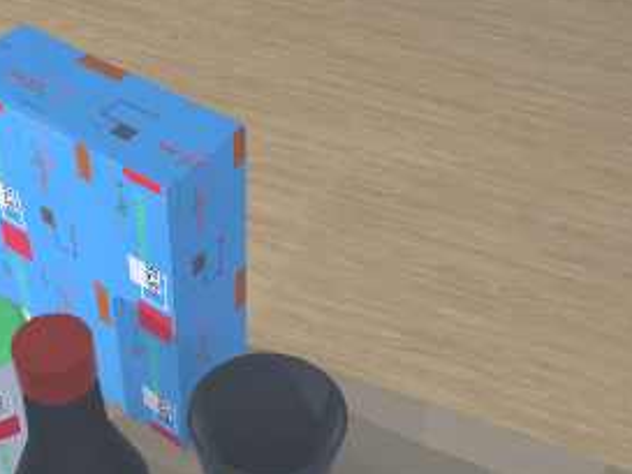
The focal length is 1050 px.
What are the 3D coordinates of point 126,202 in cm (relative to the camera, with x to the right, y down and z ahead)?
(-9.3, -1.7, 50.7)

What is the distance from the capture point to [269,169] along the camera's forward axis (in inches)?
78.83

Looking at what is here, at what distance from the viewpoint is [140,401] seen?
61.7 cm

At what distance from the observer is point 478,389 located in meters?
1.633

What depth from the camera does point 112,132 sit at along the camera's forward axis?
511mm

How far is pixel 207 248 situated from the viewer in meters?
0.539

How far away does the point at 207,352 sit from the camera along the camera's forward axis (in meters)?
0.590

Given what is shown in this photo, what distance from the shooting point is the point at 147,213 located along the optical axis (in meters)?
0.502

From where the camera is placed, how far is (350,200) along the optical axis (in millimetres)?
1948

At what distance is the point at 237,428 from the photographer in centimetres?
59.0
